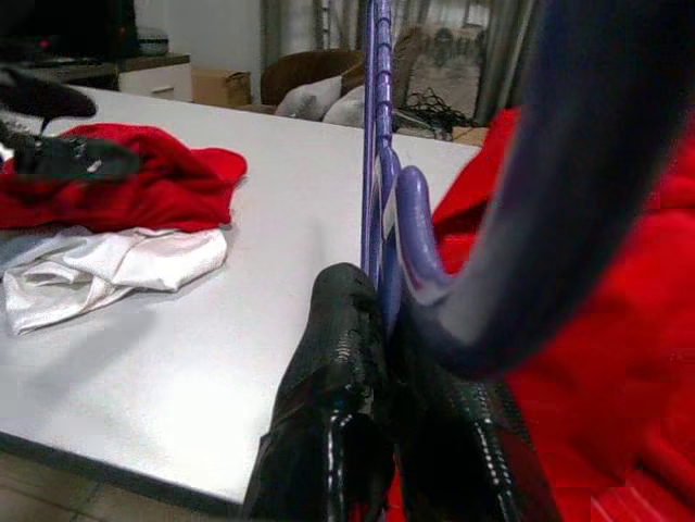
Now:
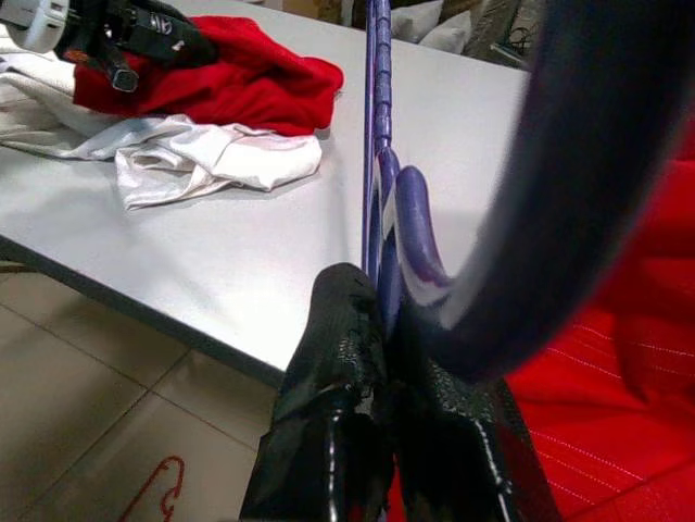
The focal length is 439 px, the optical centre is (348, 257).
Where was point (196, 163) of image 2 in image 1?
[93, 275]
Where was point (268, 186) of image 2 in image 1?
[174, 286]
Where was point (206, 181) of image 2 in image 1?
[107, 290]
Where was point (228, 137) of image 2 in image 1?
[128, 243]
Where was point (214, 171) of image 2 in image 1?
[114, 279]
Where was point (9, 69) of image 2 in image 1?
out of view
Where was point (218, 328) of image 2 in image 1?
[125, 452]
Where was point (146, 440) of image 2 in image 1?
out of view
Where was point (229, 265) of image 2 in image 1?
[136, 378]
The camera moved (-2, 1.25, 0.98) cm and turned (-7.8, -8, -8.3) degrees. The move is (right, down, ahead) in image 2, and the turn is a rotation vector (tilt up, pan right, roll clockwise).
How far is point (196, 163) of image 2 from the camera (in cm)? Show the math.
In image 1: (93, 275)
Lens distortion: small
Corrected for the turn = (93, 275) rotated by (7.8, 8, 8.3) degrees = (172, 185)
Parallax in x = 172 − 196 = -24 px
Pixels from centre = 172 − 348 = -176 px
Depth = (focal length × move right − pixels from centre × move ahead) ÷ parallax = (439 × (-2) − (-176) × 0.98) ÷ (-24) = (-878 − (-172.48)) ÷ (-24) = -705.52 ÷ (-24) = 29.4 cm
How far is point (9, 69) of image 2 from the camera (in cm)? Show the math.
In image 1: out of view, so can't triangulate
Depth ≈ 33.1 cm
